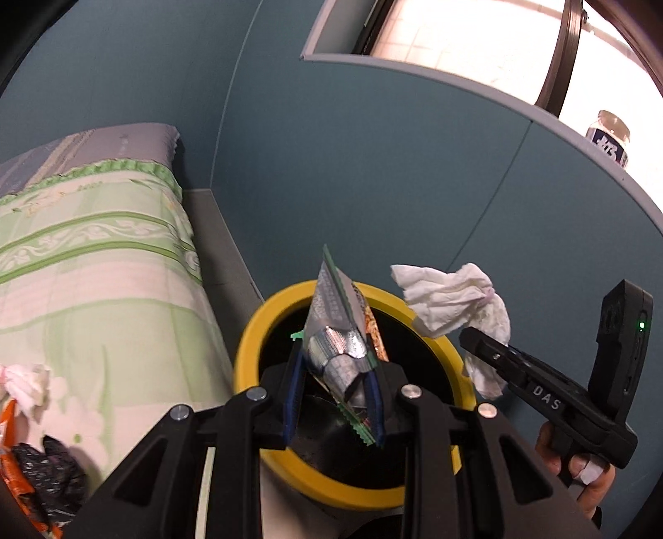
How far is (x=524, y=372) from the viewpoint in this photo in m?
0.109

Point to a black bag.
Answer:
(53, 476)

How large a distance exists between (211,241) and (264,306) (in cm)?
103.0

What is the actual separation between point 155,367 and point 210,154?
4.993ft

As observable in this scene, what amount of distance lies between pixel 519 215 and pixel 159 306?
0.455 m

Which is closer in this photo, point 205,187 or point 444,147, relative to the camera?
point 444,147

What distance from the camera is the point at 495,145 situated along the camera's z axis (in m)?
0.264

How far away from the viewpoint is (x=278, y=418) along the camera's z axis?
67 mm

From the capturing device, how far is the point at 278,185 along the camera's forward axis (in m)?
0.745

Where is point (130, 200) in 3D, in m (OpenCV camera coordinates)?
(-0.353, -0.144, 0.328)

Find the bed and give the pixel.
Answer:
[103,265]

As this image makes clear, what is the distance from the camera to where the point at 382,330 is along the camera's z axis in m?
0.352

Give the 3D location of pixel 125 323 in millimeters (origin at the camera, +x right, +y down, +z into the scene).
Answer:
(-208, 42, 193)

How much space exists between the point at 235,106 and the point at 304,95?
2.318 ft

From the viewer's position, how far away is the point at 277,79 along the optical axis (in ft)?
2.205

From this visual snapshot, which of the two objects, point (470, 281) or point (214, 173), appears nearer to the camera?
point (470, 281)

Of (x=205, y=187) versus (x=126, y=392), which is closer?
(x=126, y=392)

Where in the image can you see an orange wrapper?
(7,434)

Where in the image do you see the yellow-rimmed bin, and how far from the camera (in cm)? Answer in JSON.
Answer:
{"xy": [248, 331], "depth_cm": 22.4}

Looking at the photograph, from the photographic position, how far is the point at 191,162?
1259mm

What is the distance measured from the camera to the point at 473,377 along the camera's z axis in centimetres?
17.0
